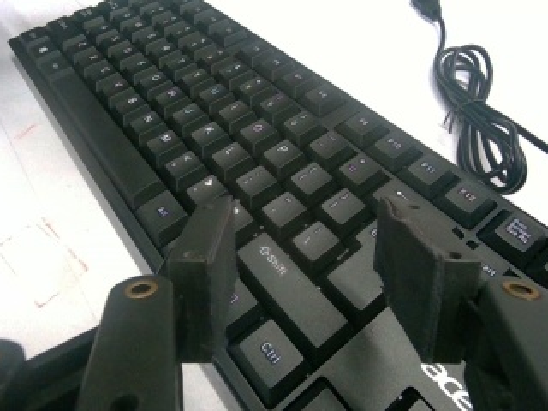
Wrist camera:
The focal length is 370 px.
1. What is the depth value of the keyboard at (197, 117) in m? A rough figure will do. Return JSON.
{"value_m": 0.18}
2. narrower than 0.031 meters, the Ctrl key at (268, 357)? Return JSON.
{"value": true}
